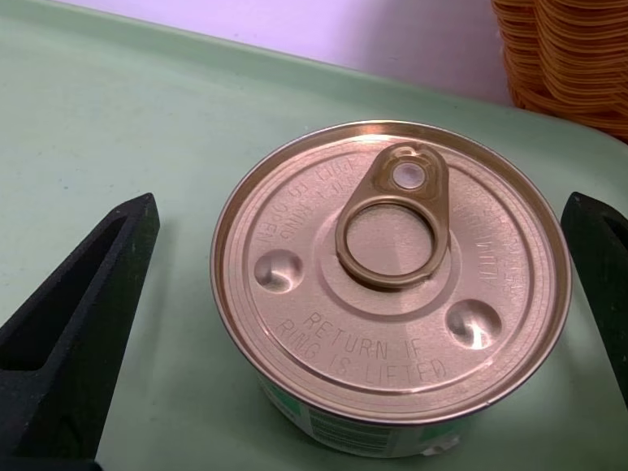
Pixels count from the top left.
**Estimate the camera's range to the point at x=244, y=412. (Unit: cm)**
12.6 cm

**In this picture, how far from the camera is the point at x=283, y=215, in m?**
0.100 m

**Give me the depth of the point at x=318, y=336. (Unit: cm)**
8.8 cm

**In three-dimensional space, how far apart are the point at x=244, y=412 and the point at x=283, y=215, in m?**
0.054 m

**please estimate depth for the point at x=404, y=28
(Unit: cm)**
22.7 cm

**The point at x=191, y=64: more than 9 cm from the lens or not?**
Yes

